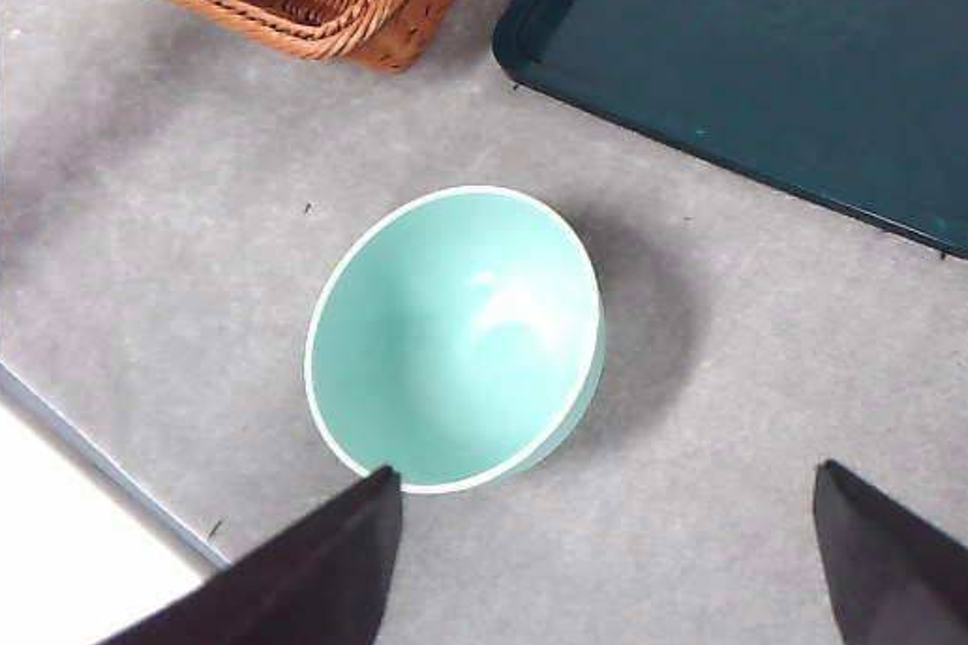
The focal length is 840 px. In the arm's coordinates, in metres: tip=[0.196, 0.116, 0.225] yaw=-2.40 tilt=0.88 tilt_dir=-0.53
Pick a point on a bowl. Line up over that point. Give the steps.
Bowl: at (454, 355)
Where the gripper would land: (796, 615)
Gap right in the image: about -0.136 m
Gap up in the image: about 0.109 m
Image right, in the arm's axes = (cos(yaw), sin(yaw)) = (cos(-2.40), sin(-2.40)) = (-0.737, -0.675)
Image up, in the arm's axes = (-sin(yaw), cos(yaw)) = (0.675, -0.737)
Move = gap right * image right + gap up * image up = -0.136 * (-0.737, -0.675) + 0.109 * (0.675, -0.737) = (0.174, 0.011) m
Target = tip + move = (0.196, 0.116) + (0.174, 0.011) = (0.370, 0.127) m
Distance to move = sqrt(0.174^2 + 0.011^2) = 0.174 m
Lined up before moving (within 0.02 m)? 0.174 >= 0.02, so no
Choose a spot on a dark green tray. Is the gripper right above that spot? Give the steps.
Dark green tray: at (893, 45)
Where the gripper would land: (796, 615)
Gap right in the image: about 0.064 m
Gap up in the image: about 0.224 m
Image right, in the arm's axes = (cos(yaw), sin(yaw)) = (cos(-2.40), sin(-2.40)) = (-0.737, -0.675)
Image up, in the arm's axes = (-sin(yaw), cos(yaw)) = (0.675, -0.737)
Move = gap right * image right + gap up * image up = 0.064 * (-0.737, -0.675) + 0.224 * (0.675, -0.737) = (0.104, -0.208) m
Target = tip + move = (0.196, 0.116) + (0.104, -0.208) = (0.300, -0.092) m
Distance to move = sqrt(0.104^2 + (-0.208)^2) = 0.233 m
Lined up (within 0.02 m)? 0.233 >= 0.02, so no
